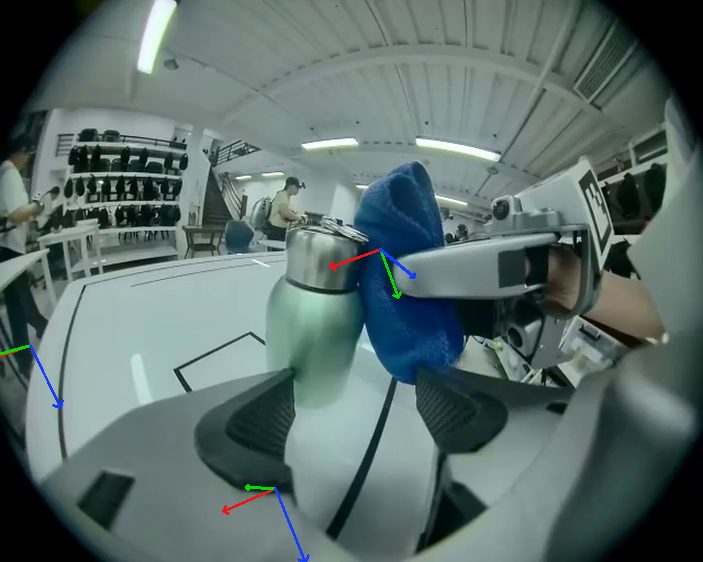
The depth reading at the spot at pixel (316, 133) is 264 centimetres.
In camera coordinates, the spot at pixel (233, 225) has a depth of 188 centimetres.
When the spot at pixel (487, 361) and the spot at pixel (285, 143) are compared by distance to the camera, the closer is the spot at pixel (487, 361).
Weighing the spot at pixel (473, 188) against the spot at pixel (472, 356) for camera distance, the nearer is the spot at pixel (472, 356).
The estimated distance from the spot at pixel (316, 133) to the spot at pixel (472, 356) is 456 centimetres.
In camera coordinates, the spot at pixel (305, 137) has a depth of 283 centimetres.
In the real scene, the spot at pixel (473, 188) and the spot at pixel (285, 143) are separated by 479 centimetres, point to point.
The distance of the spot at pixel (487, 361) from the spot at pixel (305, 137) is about 500 centimetres.
